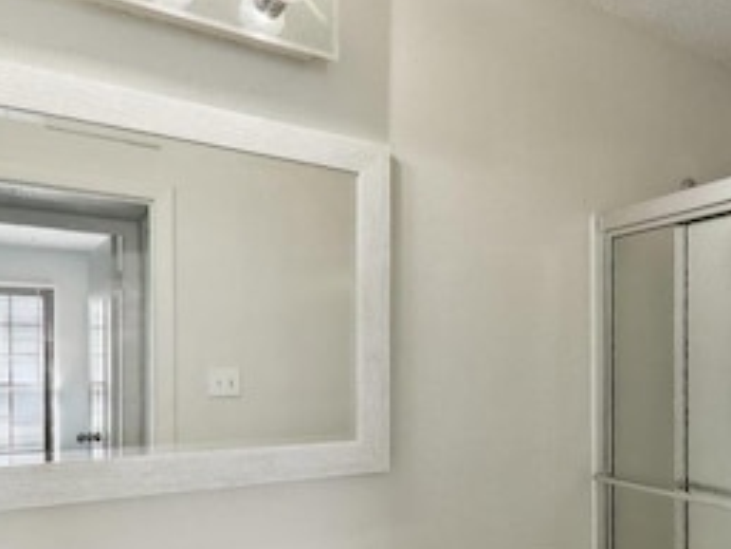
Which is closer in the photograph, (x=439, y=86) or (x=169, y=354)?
(x=169, y=354)

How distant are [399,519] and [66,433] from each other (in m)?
0.64

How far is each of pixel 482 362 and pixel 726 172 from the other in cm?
113

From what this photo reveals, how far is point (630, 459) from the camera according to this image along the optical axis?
164 centimetres

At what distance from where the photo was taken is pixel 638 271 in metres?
1.70

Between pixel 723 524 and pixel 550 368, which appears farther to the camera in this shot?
pixel 550 368

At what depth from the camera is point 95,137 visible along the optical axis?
1.40m

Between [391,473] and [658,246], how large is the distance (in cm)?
89

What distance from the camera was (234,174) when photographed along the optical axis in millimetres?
1467

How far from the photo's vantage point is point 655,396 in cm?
163

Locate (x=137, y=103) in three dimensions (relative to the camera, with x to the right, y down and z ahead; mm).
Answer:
(-365, -290, 1407)

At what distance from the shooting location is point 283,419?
1429 millimetres

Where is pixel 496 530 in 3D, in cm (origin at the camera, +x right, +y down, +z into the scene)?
(33, 63, 157)

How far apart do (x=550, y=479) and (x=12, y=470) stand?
110 centimetres

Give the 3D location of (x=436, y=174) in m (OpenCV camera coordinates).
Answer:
(0.19, -0.23, 1.62)

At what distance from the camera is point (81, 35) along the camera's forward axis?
141 cm

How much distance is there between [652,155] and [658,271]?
417 mm

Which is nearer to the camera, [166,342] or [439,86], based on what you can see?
[166,342]

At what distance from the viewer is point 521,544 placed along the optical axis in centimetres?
159

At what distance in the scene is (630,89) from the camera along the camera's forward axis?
6.13 feet

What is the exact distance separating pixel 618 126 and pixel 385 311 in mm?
904
